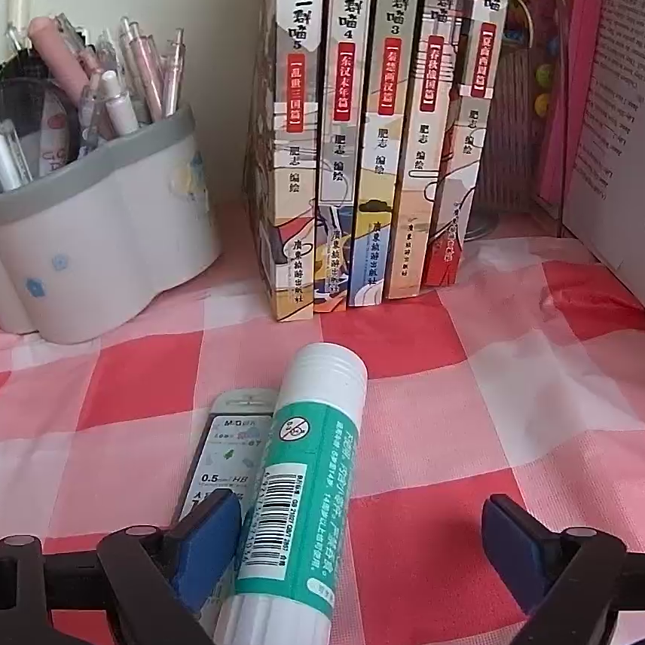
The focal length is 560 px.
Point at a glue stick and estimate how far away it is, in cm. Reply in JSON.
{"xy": [304, 491], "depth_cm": 15.2}
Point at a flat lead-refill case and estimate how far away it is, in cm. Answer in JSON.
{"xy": [224, 460], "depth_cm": 19.0}
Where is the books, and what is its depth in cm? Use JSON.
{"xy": [375, 91], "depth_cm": 19.6}
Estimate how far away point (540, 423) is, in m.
0.19
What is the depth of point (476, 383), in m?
0.21
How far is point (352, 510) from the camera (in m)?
0.18
